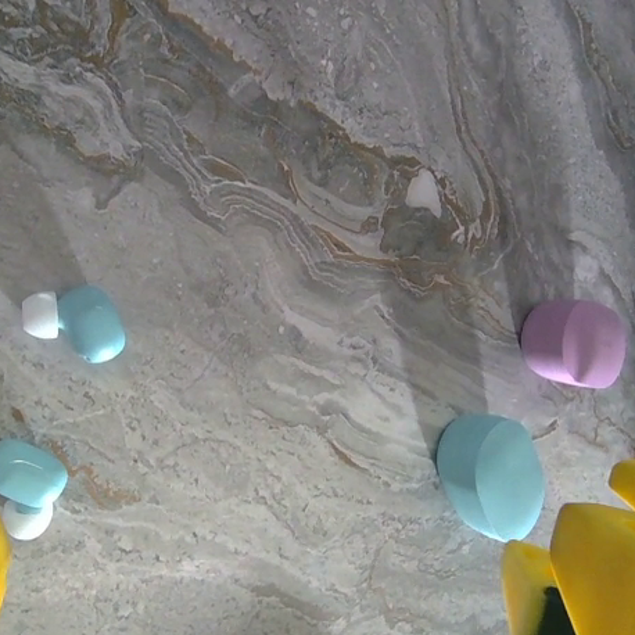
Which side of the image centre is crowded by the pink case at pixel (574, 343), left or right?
right
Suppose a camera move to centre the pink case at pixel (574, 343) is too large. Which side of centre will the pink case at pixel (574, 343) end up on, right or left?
left
